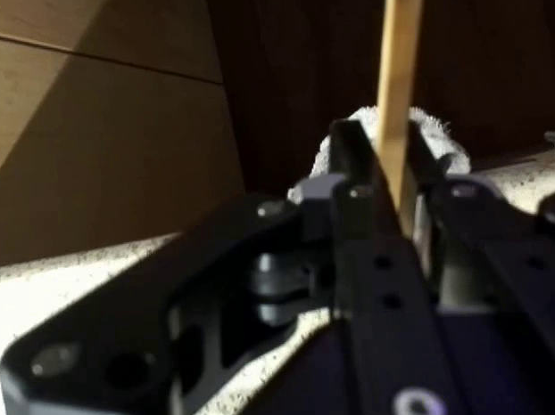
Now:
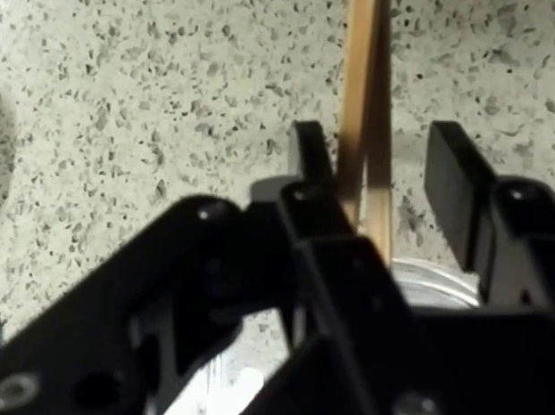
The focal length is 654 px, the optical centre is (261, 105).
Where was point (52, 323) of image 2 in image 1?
on the gripper
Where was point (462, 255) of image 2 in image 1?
on the gripper
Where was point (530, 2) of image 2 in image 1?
hidden
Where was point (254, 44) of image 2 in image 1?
hidden
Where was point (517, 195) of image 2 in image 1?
on the gripper
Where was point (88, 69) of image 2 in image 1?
hidden
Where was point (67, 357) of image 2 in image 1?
on the gripper
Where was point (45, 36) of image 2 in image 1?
hidden
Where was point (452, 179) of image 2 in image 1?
on the gripper
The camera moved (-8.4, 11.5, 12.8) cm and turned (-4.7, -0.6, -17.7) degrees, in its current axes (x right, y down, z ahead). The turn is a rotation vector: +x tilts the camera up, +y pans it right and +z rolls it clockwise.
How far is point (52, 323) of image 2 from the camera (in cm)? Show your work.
In image 1: it moves with the camera, so can't triangulate
Depth ≈ 9.2 cm
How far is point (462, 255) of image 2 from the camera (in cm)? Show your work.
In image 1: it moves with the camera, so can't triangulate
Depth ≈ 14.2 cm
